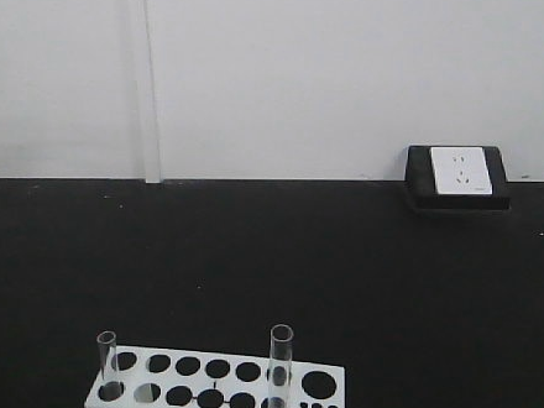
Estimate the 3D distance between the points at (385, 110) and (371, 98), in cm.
3.1
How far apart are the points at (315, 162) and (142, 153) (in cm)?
29.5
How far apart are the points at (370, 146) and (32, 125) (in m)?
0.569
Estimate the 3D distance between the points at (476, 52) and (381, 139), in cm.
20.3
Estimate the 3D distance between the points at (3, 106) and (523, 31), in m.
0.850
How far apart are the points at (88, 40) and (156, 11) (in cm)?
12.0
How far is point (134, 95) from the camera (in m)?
0.988
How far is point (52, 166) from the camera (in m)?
1.058
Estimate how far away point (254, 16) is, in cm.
93.8
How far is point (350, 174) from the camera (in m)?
1.043
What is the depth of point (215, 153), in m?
1.040
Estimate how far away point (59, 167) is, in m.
1.057
